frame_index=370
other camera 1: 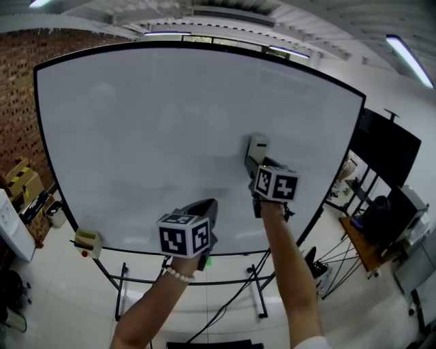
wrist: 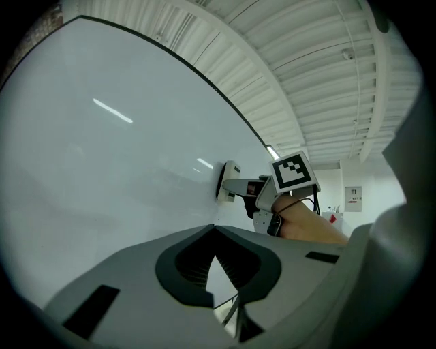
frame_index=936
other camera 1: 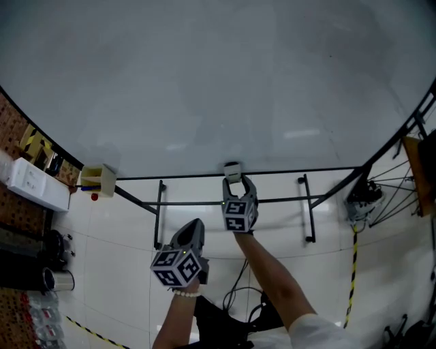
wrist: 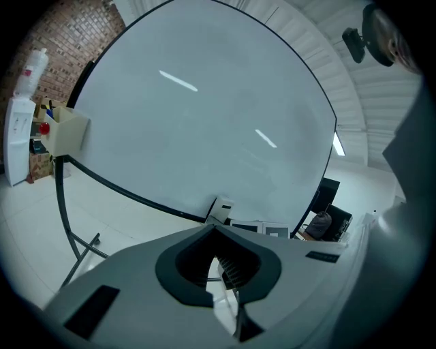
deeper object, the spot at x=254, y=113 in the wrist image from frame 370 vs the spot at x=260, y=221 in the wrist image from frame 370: The spot at x=254, y=113 in the wrist image from frame 370.
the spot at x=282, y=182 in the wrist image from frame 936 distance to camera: 377mm.
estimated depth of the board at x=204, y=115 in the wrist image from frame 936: 253mm.
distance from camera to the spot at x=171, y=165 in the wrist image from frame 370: 219mm.
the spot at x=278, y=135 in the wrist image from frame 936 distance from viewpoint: 323mm.
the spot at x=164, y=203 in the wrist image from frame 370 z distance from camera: 205mm.
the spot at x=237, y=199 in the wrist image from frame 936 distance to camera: 338mm.
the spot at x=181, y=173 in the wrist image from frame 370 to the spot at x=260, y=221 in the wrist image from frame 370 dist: 197mm.
